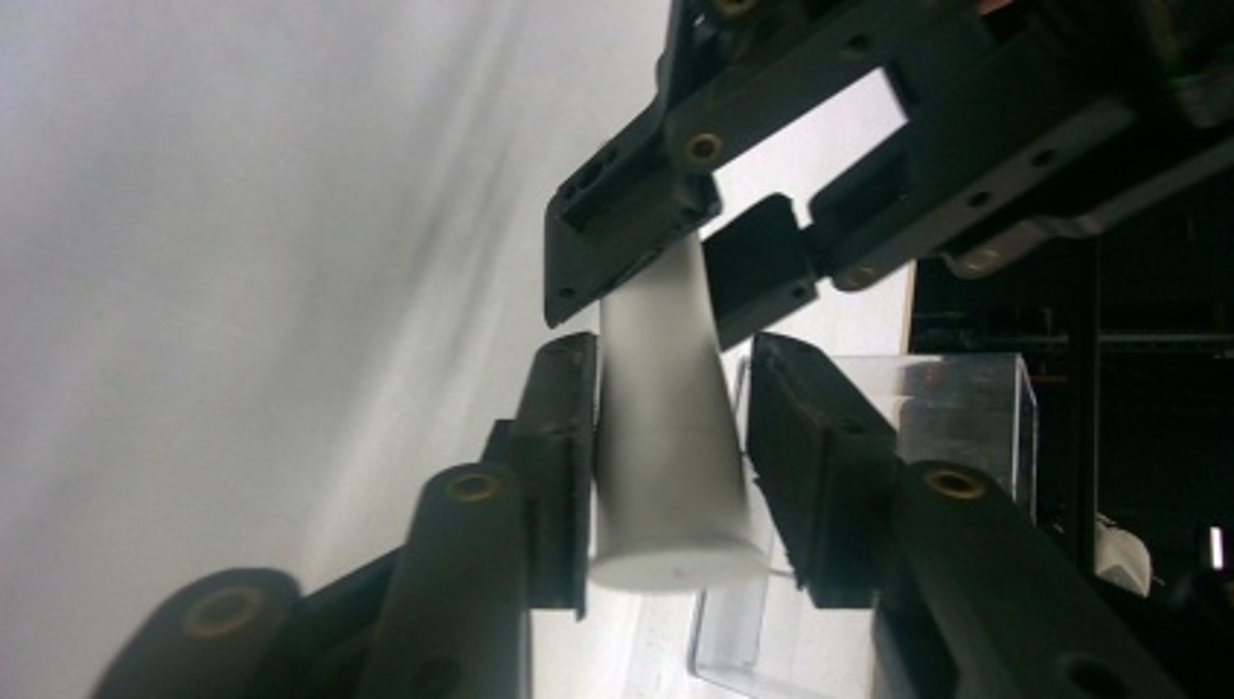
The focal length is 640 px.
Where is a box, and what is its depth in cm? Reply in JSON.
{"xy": [935, 423], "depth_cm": 21.4}
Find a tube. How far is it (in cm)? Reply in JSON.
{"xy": [670, 449], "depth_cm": 7.8}
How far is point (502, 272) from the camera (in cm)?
16.2
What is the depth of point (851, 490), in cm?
6.7
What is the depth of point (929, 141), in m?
0.11
